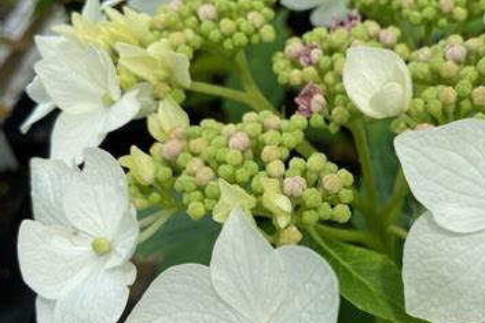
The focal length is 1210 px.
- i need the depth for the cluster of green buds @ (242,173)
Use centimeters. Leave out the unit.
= 18.0
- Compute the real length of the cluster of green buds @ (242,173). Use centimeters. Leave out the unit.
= 3.5
